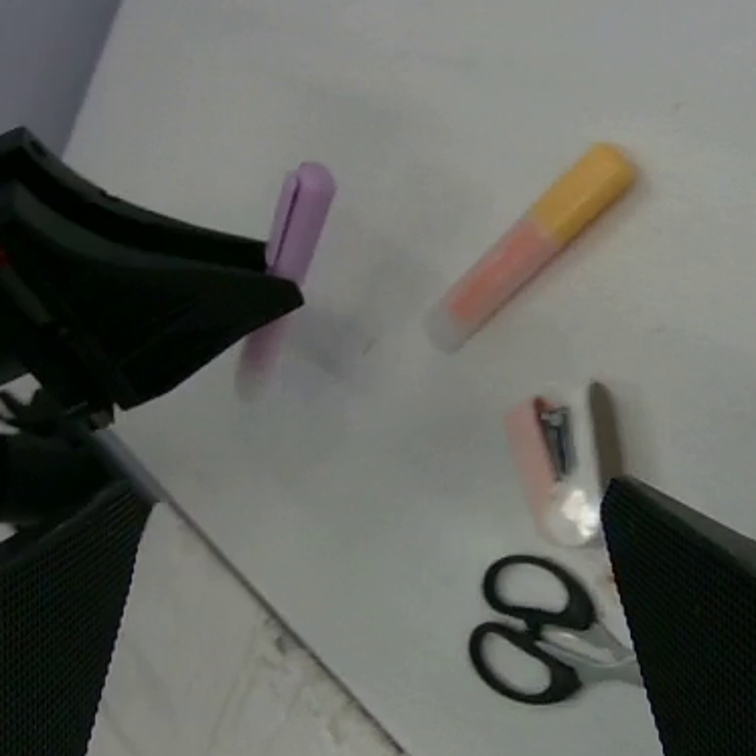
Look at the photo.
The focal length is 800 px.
can u tell if the scissors is left or right of gripper
right
How far across, left or right, is the orange highlighter from the jaws (centimeters)?
right 6.9 cm
Robot, how far forward along the gripper's pointing direction is the orange highlighter from your fingertips (centimeters)?
roughly 18.4 cm
